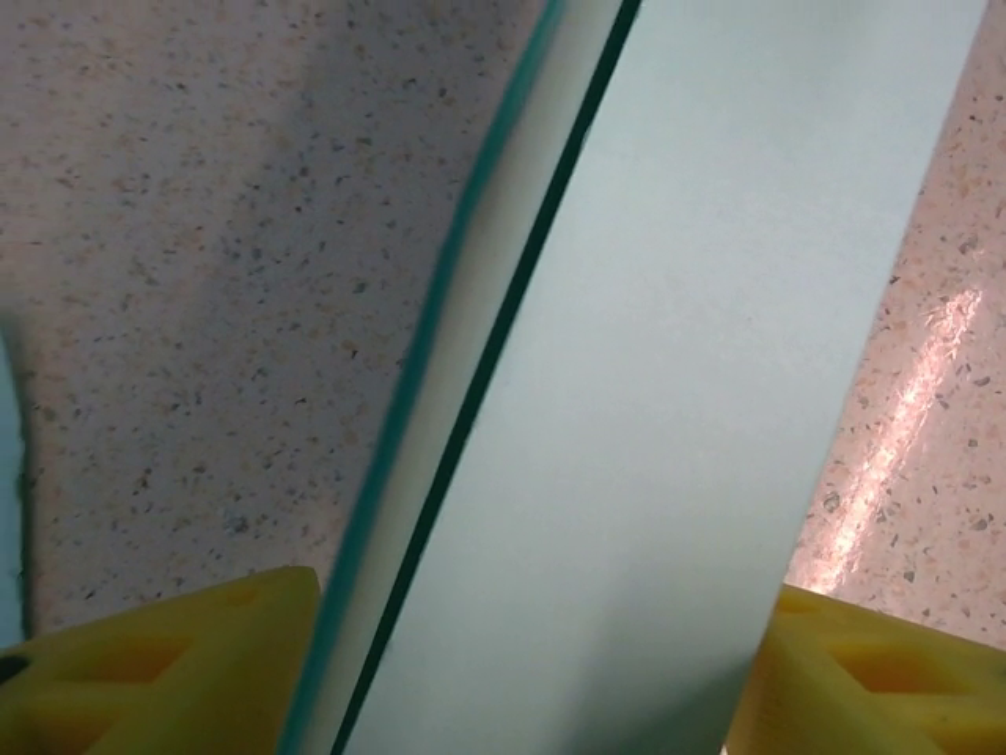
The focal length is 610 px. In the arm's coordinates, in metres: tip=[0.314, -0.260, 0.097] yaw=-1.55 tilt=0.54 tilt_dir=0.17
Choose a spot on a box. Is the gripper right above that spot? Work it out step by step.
Box: pixel (692, 346)
Where the gripper would land: (511, 601)
Offset right in the picture ≈ 0.023 m
Offset up in the picture ≈ 0.036 m
Picture right, in the arm's axes = (cos(yaw), sin(yaw)) = (cos(-1.55), sin(-1.55)) = (0.021, -1.000)
Picture up, in the arm's axes = (-sin(yaw), cos(yaw)) = (1.000, 0.021)
Move = offset right × picture right + offset up × picture up = 0.023 × (0.021, -1.000) + 0.036 × (1.000, 0.021) = (0.036, -0.022) m
Goal = tip + move = (0.314, -0.260) + (0.036, -0.022) = (0.350, -0.282) m
Length of the move = √(0.036² + (-0.022)²) = 0.042 m
Lined up (within 0.02 m)? 0.042 ≥ 0.02, so no
